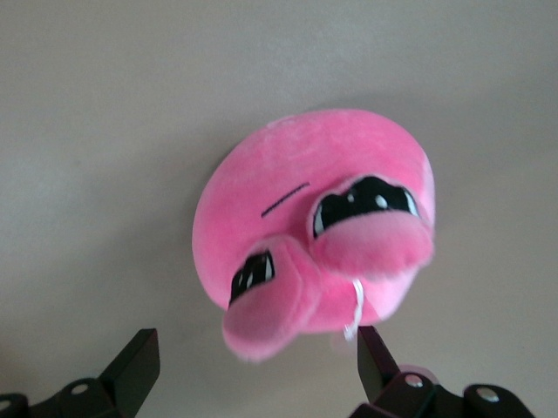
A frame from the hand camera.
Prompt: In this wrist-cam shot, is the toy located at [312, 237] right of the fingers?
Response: yes

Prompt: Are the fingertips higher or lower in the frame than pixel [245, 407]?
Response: The fingertips are higher in the frame.

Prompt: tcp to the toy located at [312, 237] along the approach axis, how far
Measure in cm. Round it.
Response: 1 cm more.

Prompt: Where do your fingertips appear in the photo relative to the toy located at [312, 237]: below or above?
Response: In the photo, the fingertips are below the toy located at [312, 237].

